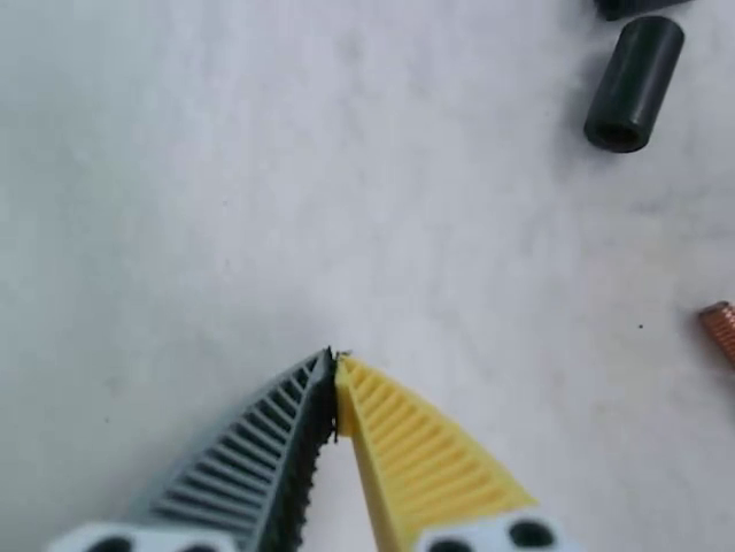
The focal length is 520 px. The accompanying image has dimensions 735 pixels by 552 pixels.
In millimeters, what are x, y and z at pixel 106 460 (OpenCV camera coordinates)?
(-74, 51, 146)

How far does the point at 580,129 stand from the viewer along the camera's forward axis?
0.159 meters

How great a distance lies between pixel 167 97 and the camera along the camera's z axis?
0.549ft

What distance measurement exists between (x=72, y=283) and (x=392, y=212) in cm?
9.9

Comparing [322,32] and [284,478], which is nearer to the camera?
[284,478]

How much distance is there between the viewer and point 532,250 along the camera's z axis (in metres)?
0.153

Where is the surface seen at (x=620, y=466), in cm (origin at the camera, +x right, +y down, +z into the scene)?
(6.8, 5.0, 14.0)

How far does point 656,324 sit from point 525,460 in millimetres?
53

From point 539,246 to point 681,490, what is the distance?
0.247 ft

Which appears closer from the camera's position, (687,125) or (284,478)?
(284,478)

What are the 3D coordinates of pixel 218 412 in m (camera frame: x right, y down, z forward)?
(-0.043, 0.038, 0.147)

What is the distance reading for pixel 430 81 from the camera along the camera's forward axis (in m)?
0.164

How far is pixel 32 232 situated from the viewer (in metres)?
0.161

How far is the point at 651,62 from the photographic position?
147mm

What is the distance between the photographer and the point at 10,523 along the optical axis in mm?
145

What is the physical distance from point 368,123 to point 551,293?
0.249 ft

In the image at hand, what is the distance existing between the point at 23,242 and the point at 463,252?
13.5 cm

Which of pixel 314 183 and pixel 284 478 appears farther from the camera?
pixel 314 183

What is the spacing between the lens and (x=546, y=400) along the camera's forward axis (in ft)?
0.473

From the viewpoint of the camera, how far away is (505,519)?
0.260 feet

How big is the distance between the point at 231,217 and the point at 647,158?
12.7 centimetres
